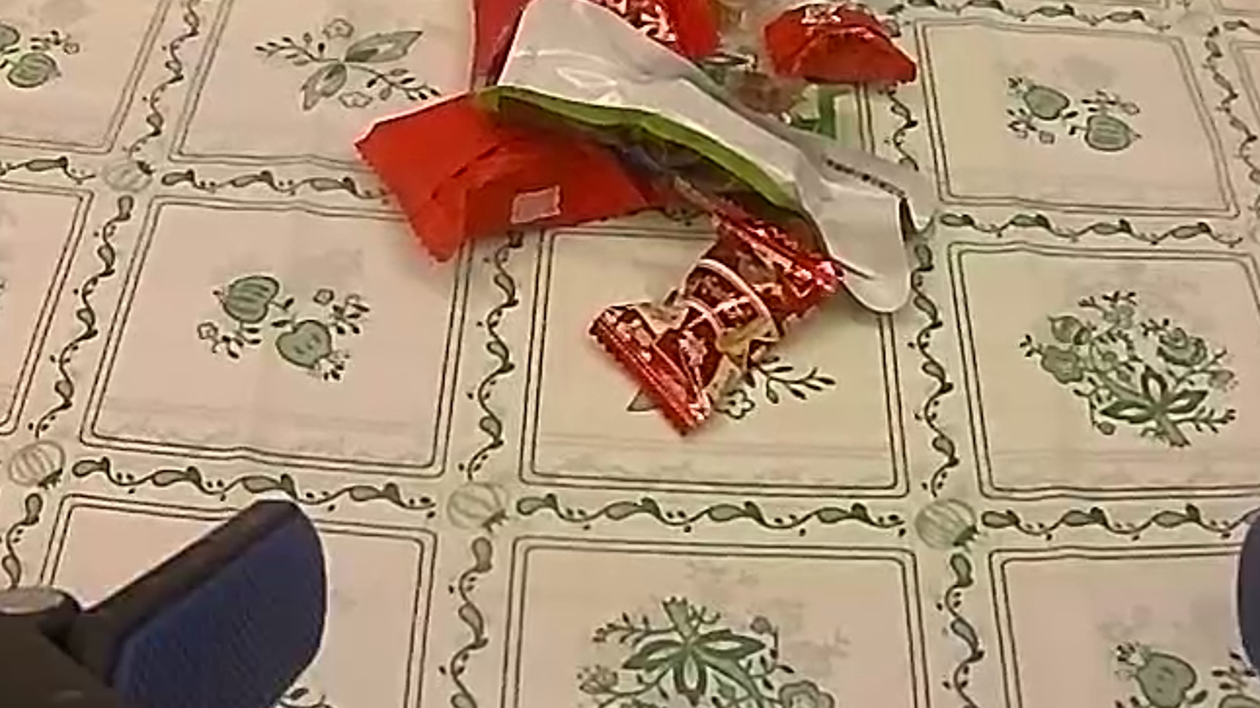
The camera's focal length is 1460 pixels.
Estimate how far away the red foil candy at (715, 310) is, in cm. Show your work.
Real size ≈ 5.1 cm
Endpoints: (635, 382), (797, 238)
Apparent size = √((797 - 635)² + (382 - 238)²) = 217 px
Depth = focal length · real size / apparent size = 1460 · 5.1 / 217 = 34.3 cm
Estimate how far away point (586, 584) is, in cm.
29.3
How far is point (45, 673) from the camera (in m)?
0.08
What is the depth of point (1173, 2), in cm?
45.0
